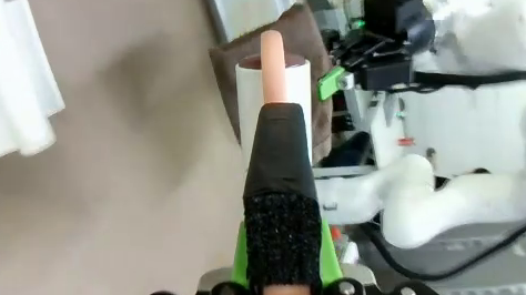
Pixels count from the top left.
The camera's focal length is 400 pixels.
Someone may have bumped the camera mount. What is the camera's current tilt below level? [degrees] 27
